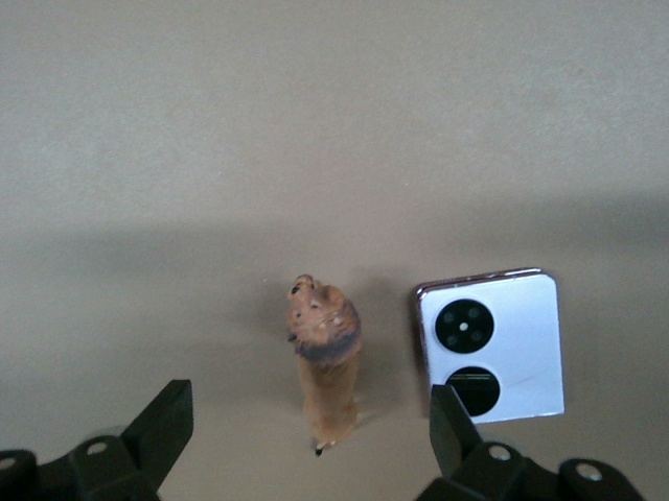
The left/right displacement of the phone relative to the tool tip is 0.092 m right.
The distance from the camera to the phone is 0.219 m.
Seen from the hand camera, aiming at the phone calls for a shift up.
